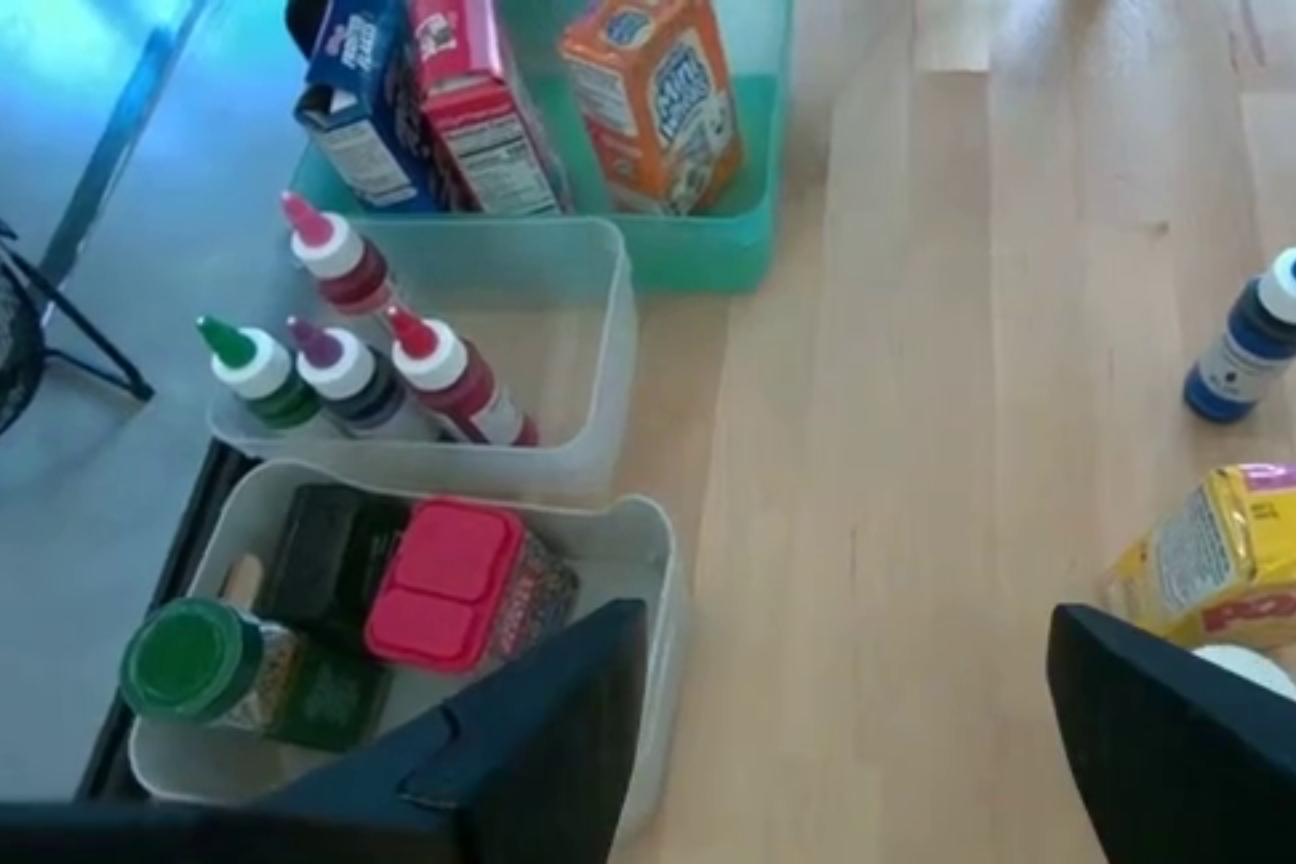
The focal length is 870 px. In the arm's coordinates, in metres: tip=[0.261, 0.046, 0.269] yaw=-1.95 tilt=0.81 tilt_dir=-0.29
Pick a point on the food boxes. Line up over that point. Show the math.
Food boxes: at (505, 94)
Where the gripper would land: (853, 830)
Gap right in the image ≈ -0.144 m
Gap up in the image ≈ 0.301 m
Image right, in the arm's axes = (cos(yaw), sin(yaw)) = (cos(-1.95), sin(-1.95)) = (-0.370, -0.929)
Image up, in the arm's axes = (-sin(yaw), cos(yaw)) = (0.929, -0.370)
Move = gap right · image right + gap up · image up = -0.144 · (-0.370, -0.929) + 0.301 · (0.929, -0.370) = (0.333, 0.022) m
Goal = tip + move = (0.261, 0.046) + (0.333, 0.022) = (0.594, 0.068) m
Distance to move = √(0.333² + 0.022²) = 0.334 m
Lined up already (within 0.02 m)? 0.334 ≥ 0.02, so no
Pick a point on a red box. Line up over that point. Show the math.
Red box: at (446, 580)
Where the gripper would land: (853, 830)
Gap right in the image ≈ -0.152 m
Gap up in the image ≈ 0.085 m
Image right, in the arm's axes = (cos(yaw), sin(yaw)) = (cos(-1.95), sin(-1.95)) = (-0.370, -0.929)
Image up, in the arm's axes = (-sin(yaw), cos(yaw)) = (0.929, -0.370)
Move = gap right · image right + gap up · image up = -0.152 · (-0.370, -0.929) + 0.085 · (0.929, -0.370) = (0.135, 0.110) m
Goal = tip + move = (0.261, 0.046) + (0.135, 0.110) = (0.396, 0.156) m
Distance to move = √(0.135² + 0.110²) = 0.174 m
Lined up already (within 0.02 m)? 0.174 ≥ 0.02, so no
